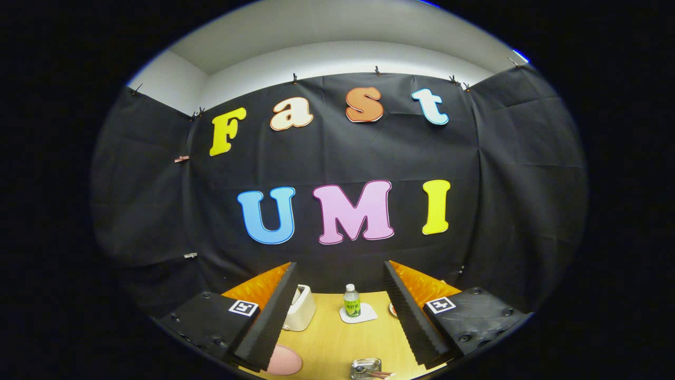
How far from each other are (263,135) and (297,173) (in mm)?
309

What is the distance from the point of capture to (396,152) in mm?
745

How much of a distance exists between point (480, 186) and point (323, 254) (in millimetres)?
926

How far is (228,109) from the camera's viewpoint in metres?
0.78

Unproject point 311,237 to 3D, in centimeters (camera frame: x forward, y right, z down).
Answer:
(77.7, -14.4, 21.7)

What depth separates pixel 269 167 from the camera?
775 mm

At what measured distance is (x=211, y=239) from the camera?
81.7 centimetres

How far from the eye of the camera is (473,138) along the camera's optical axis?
717mm

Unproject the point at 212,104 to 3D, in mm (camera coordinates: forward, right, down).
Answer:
(806, -948, -774)

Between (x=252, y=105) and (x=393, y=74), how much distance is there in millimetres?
849

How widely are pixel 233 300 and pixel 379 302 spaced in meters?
0.79

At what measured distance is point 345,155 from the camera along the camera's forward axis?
0.76 metres

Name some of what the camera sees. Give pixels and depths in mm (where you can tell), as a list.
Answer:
- counter (333, 338)
- pink plate (285, 360)
- white coaster (359, 314): 538 mm
- white box (299, 306): 472 mm
- thin reddish handle (381, 376)

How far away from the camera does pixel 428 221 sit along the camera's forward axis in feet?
2.45

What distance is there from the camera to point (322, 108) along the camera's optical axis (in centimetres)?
75.3
